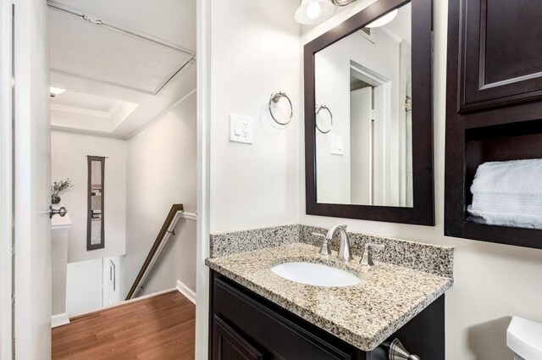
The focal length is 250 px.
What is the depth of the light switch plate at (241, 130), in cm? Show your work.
Opposite edges: (241, 115), (241, 143)
Physical span: about 12.6 cm
Span in pixels = 143 - 115 = 28 px
Depth = focal length * physical span / span in pixels = 250 * 12.6 / 28 = 112.5 cm
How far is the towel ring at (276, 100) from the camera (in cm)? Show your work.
Opposite edges: (280, 91), (280, 125)
Physical span: about 17.4 cm
Span in pixels = 125 - 91 = 34 px
Depth = focal length * physical span / span in pixels = 250 * 17.4 / 34 = 127.9 cm
